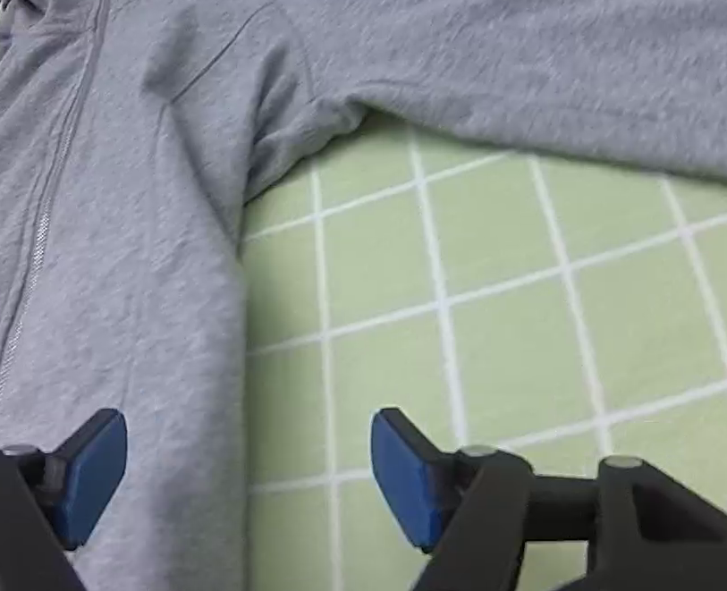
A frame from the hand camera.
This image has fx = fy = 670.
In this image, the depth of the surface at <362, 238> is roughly 22.4 centimetres.
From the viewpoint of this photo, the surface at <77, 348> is 22.7 centimetres away.
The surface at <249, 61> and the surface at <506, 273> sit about 14.3 centimetres from each other.
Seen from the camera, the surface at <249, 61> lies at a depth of 26.3 centimetres.
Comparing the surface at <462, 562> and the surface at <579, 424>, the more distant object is the surface at <579, 424>.
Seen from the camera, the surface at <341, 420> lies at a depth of 19.6 centimetres.
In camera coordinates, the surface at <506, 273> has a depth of 19.7 centimetres.
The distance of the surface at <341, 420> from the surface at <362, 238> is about 6.3 centimetres.
